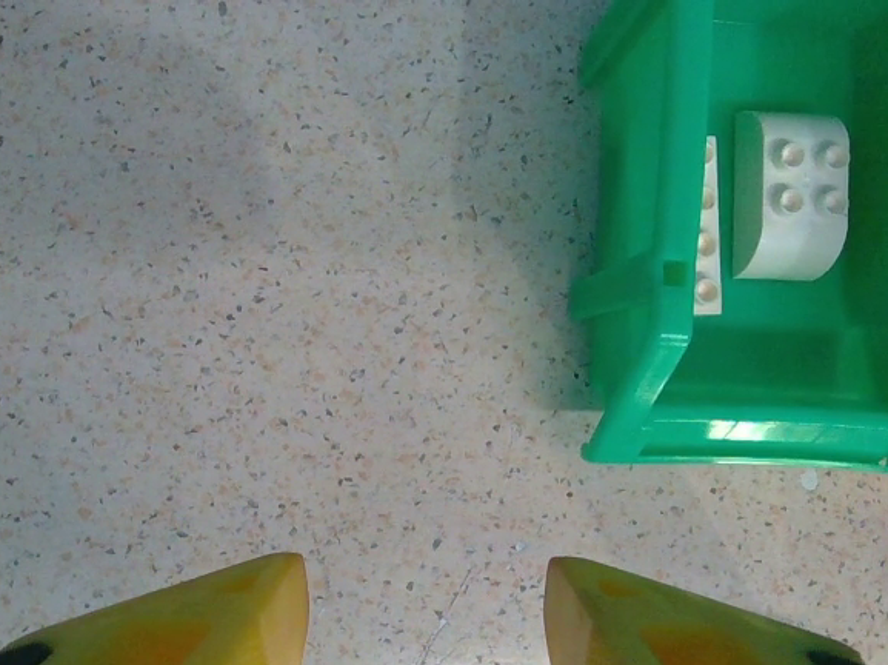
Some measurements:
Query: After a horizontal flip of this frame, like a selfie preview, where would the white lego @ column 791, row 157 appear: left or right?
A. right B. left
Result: B
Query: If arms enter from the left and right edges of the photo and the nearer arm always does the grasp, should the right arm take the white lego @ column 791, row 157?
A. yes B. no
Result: A
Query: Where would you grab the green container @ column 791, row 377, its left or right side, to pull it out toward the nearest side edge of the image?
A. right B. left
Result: A
